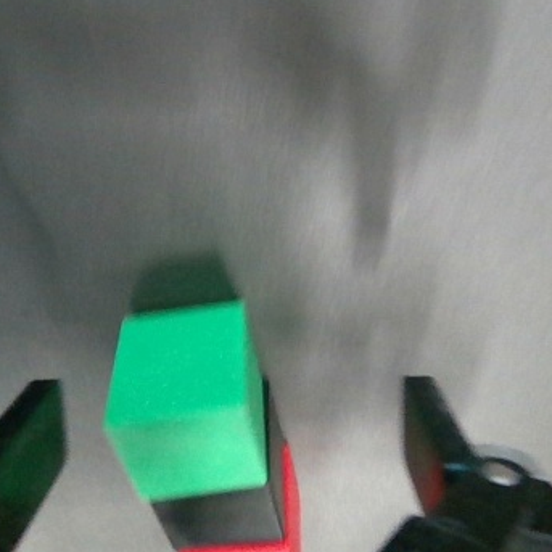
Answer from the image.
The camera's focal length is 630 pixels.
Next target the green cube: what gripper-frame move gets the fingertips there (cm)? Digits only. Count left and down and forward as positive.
+1.0, -1.3, -2.3

